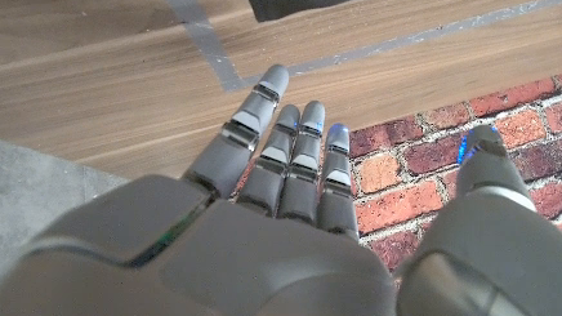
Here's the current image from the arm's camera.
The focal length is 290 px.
> Would you say point (370, 116) or point (210, 49) is farther from the camera?
(A) point (370, 116)
(B) point (210, 49)
(A) point (370, 116)
> depth from camera for point (505, 110)
(A) 39 inches
(B) 20 inches
(B) 20 inches
> From the camera's point of view, which is nearer: point (362, 44) or point (242, 128)?
(A) point (242, 128)
(B) point (362, 44)
(A) point (242, 128)
> camera distance: point (90, 21) less than point (163, 228)?
(A) Yes
(B) No
(B) No
> Judging from the image, how far is point (242, 128) from point (362, 44)?
(A) 38 inches
(B) 9 inches
(C) 14 inches
(D) 23 inches
(B) 9 inches
